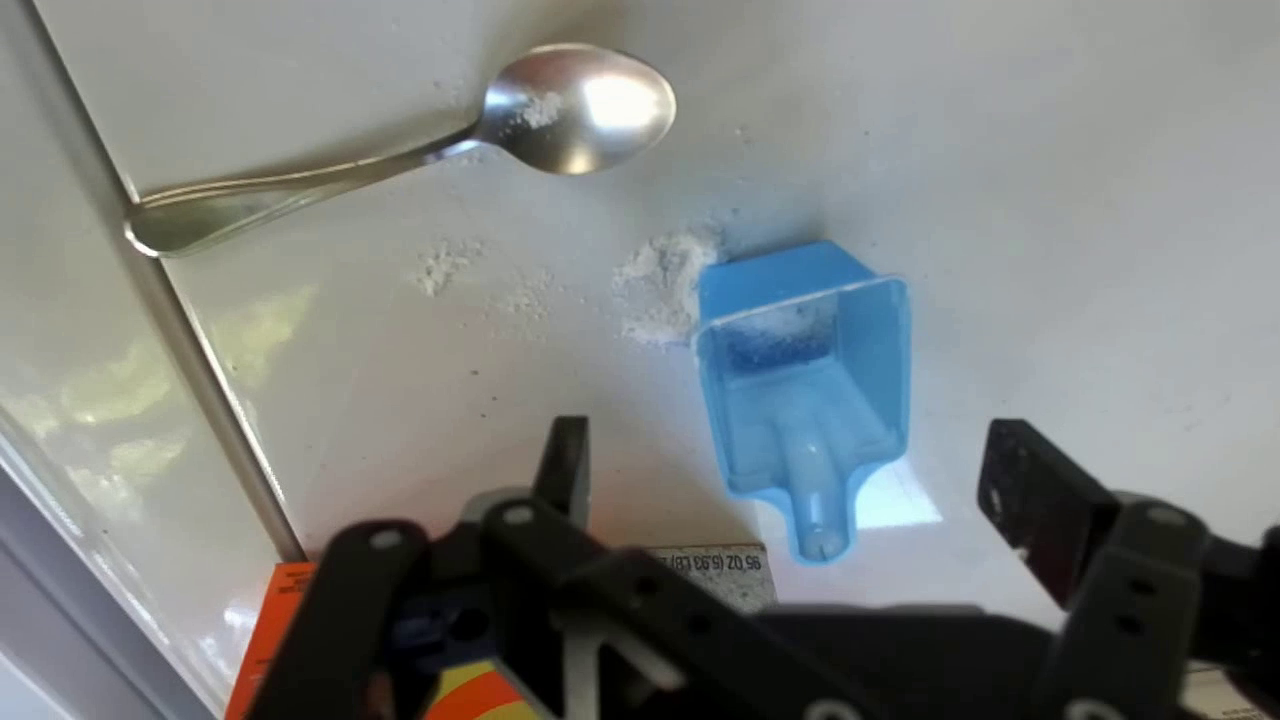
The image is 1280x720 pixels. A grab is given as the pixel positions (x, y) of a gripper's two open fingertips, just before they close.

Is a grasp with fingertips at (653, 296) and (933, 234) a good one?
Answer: No

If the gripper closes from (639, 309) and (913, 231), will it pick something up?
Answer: No

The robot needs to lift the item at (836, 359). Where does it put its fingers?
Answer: [[672, 402], [917, 364]]

